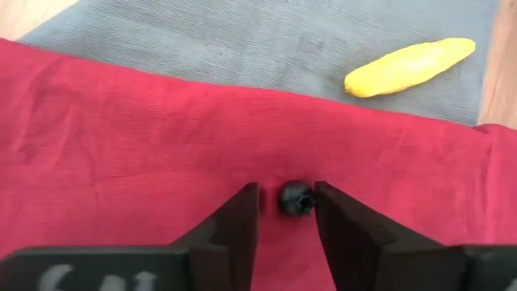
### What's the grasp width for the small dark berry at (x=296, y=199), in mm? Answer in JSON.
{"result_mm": 14}

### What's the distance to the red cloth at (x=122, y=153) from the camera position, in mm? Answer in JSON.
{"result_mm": 95}

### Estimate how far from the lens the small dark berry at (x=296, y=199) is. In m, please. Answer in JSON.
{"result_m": 0.101}

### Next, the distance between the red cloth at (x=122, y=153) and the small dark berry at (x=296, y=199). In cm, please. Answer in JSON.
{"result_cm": 6.7}

